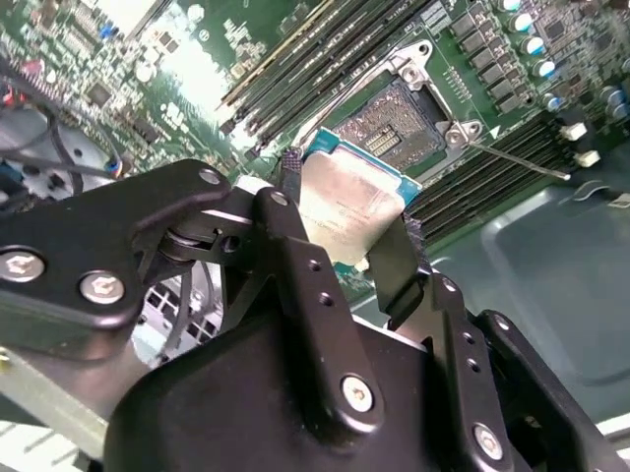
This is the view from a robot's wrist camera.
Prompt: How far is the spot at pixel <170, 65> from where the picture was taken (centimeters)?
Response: Approximately 22 cm

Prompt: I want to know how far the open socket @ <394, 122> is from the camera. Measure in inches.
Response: Approximately 9 in

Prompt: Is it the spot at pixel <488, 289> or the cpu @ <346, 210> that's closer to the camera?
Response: The cpu @ <346, 210>

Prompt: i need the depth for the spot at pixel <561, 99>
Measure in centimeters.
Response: Approximately 22 cm

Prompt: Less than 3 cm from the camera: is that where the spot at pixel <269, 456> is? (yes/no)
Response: No

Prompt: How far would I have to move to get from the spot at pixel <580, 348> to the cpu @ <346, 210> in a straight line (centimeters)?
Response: Approximately 12 cm

